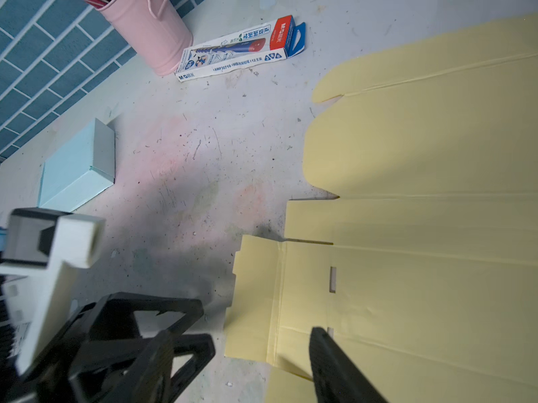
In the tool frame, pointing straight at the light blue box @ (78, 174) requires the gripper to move down.
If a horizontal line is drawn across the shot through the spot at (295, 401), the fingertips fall above it.
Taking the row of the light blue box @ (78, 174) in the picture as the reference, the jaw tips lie below it.
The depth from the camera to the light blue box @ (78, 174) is 0.368 metres.
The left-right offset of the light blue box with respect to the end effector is 0.254 metres left.
